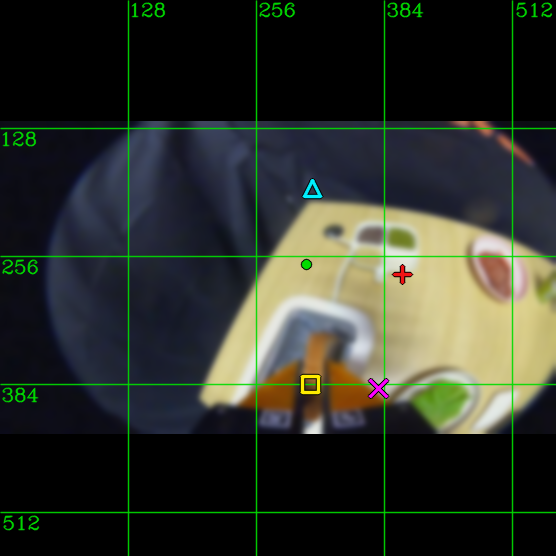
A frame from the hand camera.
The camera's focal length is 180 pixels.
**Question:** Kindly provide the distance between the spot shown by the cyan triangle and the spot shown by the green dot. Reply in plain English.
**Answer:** Roughly 541 mm in a straight line.

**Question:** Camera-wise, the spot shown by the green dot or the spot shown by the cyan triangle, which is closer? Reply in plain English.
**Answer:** I'd say the spot shown by the green dot.

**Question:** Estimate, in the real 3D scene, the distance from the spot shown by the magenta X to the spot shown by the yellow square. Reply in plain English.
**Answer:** Close to 250 mm.

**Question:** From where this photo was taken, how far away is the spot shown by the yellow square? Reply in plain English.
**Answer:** I'd estimate 101 mm.

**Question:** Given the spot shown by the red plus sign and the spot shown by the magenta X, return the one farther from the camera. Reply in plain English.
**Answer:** The more distant is the spot shown by the red plus sign.

